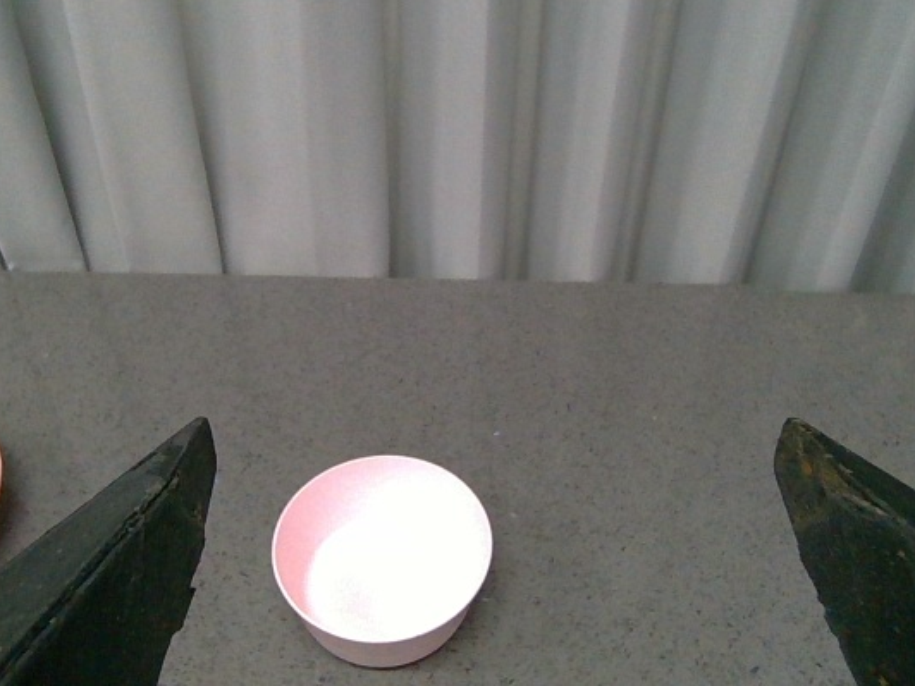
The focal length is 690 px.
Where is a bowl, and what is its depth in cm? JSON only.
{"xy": [382, 557], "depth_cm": 41.7}
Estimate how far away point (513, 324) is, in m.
0.629
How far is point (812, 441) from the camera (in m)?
0.092
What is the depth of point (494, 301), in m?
0.660
